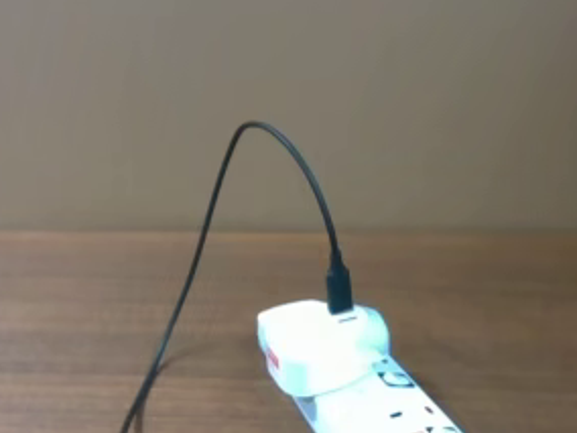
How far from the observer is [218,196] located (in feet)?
2.173

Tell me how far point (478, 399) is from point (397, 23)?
339 mm

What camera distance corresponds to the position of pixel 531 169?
24.50 inches

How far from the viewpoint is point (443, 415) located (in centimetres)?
35.4

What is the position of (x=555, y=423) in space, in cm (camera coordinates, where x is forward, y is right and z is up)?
(37.7, 16.1, -12.4)

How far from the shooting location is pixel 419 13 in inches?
22.75

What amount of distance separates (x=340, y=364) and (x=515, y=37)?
0.363 m

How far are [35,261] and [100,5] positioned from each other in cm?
23.5

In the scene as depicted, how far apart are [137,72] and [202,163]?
10.1cm

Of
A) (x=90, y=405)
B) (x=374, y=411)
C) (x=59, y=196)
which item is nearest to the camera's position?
(x=374, y=411)

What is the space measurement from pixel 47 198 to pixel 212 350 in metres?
0.301

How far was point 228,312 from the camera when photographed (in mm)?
515

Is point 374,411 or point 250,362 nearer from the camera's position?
point 374,411

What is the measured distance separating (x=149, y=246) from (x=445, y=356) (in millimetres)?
313

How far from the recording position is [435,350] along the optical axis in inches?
17.86

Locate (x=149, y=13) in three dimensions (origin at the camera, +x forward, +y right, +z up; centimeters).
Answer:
(60.0, -12.0, 17.8)

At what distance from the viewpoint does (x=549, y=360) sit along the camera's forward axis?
437 millimetres

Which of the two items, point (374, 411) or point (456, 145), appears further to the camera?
point (456, 145)

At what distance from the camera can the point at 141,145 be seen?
64.8 cm

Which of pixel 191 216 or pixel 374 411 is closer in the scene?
pixel 374 411

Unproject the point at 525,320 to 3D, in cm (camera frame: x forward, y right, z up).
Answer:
(48.6, 18.1, -7.9)

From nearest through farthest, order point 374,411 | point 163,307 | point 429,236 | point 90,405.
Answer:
point 374,411, point 90,405, point 163,307, point 429,236

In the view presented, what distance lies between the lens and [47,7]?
606mm
